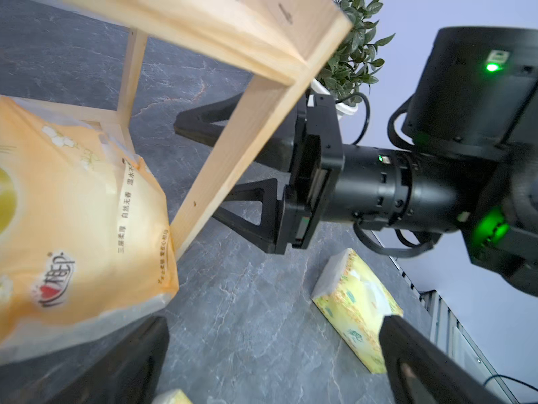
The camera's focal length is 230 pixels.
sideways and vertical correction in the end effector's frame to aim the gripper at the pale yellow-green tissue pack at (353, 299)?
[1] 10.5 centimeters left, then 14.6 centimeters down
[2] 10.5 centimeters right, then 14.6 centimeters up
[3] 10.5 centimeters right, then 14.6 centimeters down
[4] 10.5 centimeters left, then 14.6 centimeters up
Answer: 3
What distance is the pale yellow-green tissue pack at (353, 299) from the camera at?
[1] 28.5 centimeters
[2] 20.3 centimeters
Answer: 1
